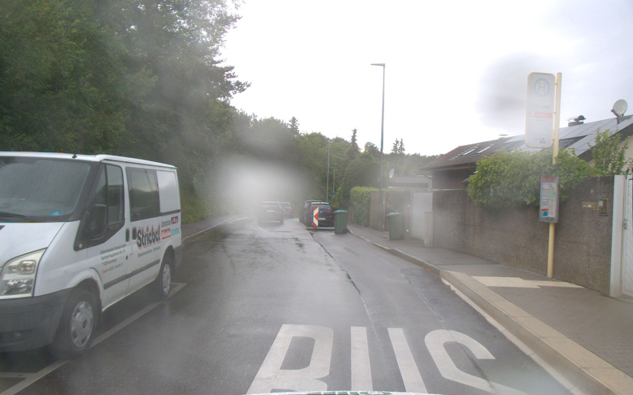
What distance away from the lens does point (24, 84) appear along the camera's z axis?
9.11 metres

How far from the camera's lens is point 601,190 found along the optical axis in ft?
29.0

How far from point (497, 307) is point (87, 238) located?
524 cm

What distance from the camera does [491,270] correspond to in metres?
10.8

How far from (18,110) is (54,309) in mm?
6836

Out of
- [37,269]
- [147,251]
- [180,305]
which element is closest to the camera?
[37,269]

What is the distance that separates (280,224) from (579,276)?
19.7 meters

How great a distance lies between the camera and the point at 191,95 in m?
24.1

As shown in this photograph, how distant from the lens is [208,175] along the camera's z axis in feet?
138

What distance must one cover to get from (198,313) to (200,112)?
17.5 meters

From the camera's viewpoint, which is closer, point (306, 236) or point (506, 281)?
point (506, 281)

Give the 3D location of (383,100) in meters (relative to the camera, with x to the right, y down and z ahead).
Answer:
(3.05, -4.40, 26.22)

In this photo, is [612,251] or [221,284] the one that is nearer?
[612,251]

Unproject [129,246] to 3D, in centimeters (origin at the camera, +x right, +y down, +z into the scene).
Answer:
(-224, 57, 618)

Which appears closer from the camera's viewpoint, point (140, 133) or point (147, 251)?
point (147, 251)

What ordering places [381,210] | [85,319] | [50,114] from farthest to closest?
[381,210] > [50,114] > [85,319]

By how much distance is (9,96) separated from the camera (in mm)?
9118

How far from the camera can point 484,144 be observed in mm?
38353

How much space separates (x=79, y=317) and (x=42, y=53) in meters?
4.21

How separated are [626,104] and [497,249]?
18560 mm

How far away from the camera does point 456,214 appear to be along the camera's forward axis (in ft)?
51.7

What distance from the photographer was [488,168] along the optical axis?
12402mm

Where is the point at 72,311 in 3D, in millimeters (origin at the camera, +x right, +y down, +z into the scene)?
(-2254, 1008, 4815)
